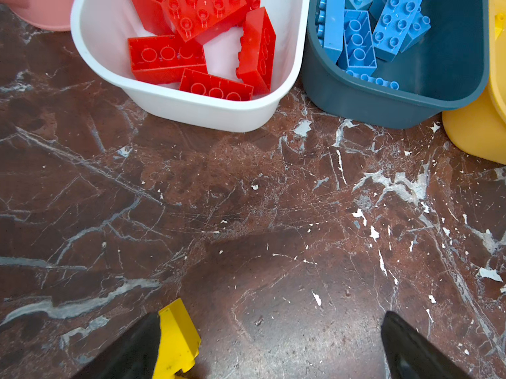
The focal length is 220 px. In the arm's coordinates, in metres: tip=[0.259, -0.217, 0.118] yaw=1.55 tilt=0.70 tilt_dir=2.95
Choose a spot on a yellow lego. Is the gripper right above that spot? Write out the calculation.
Yellow lego: pixel (179, 334)
Where the gripper would land: (250, 288)
Gap right in the picture ≈ -0.053 m
Gap up in the picture ≈ -0.024 m
Picture right, in the arm's axes = (cos(yaw), sin(yaw)) = (cos(1.55), sin(1.55)) = (0.021, 1.000)
Picture up, in the arm's axes = (-sin(yaw), cos(yaw)) = (-1.000, 0.021)
Move = gap right × picture right + gap up × picture up = -0.053 × (0.021, 1.000) + (-0.024) × (-1.000, 0.021) = (0.023, -0.054) m
Goal = tip + move = (0.259, -0.217) + (0.023, -0.054) = (0.282, -0.271) m
Length of the move = √(0.023² + (-0.054)²) = 0.059 m
Lined up (within 0.02 m)? 0.059 ≥ 0.02, so no
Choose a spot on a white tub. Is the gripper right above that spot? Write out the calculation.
White tub: pixel (105, 21)
Where the gripper would land: (250, 288)
Gap right in the picture ≈ -0.119 m
Gap up in the picture ≈ 0.195 m
Picture right, in the arm's axes = (cos(yaw), sin(yaw)) = (cos(1.55), sin(1.55)) = (0.021, 1.000)
Picture up, in the arm's axes = (-sin(yaw), cos(yaw)) = (-1.000, 0.021)
Move = gap right × picture right + gap up × picture up = -0.119 × (0.021, 1.000) + 0.195 × (-1.000, 0.021) = (-0.197, -0.115) m
Goal = tip + move = (0.259, -0.217) + (-0.197, -0.115) = (0.062, -0.332) m
Length of the move = √((-0.197)² + (-0.115)²) = 0.228 m
Lined up (within 0.02 m)? 0.228 ≥ 0.02, so no
